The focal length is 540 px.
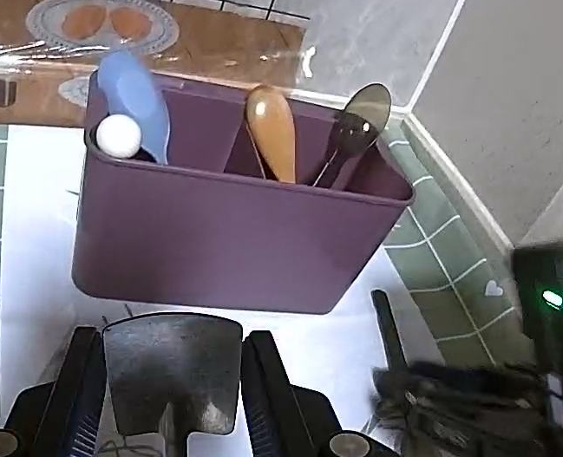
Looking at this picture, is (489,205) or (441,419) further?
(489,205)

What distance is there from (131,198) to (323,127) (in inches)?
5.77

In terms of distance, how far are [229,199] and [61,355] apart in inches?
4.96

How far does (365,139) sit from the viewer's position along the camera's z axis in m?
0.344

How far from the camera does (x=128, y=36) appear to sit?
0.380m

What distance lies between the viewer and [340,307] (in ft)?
1.247

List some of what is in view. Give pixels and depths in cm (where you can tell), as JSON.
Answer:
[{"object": "clear spoon", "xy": [360, 126]}, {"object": "metal spatula", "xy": [173, 381], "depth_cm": 12.5}, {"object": "blue spoon", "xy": [134, 104]}, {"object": "purple utensil holder", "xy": [238, 225], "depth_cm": 28.5}, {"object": "bench", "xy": [39, 225], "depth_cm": 32.5}, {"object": "wooden spoon", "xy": [273, 130], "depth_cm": 32.1}]

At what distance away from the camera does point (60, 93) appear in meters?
0.379

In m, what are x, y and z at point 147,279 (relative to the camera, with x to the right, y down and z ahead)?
(-0.077, 0.030, 0.301)

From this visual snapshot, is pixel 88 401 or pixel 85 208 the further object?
pixel 85 208

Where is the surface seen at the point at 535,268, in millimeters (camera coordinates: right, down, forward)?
(116, 19, 222)

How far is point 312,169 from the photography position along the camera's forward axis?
36.0cm

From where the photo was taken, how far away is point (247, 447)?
0.275 metres

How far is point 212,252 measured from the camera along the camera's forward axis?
29.6cm

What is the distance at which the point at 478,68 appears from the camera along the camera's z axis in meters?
0.453

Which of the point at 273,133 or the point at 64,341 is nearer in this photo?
the point at 64,341

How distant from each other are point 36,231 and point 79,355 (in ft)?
0.808

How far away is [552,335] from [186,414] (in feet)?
0.559
